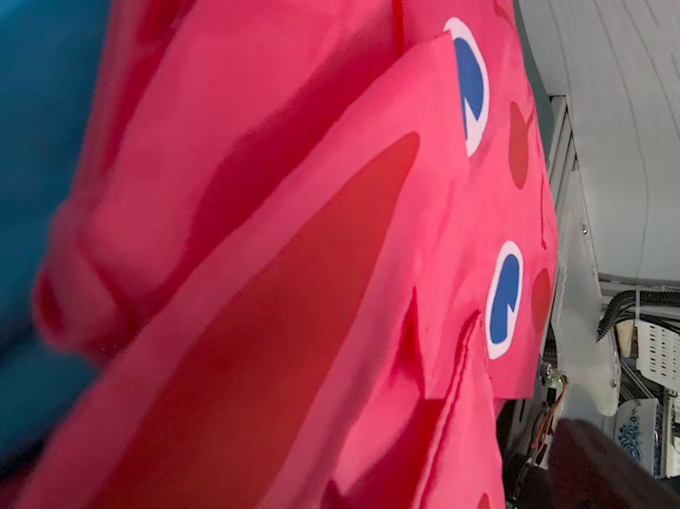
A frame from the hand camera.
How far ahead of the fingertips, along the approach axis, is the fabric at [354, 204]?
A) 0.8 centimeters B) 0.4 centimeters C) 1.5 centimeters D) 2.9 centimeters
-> D
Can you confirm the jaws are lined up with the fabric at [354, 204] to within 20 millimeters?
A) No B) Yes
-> A
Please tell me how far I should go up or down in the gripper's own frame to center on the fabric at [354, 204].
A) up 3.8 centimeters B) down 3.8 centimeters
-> A
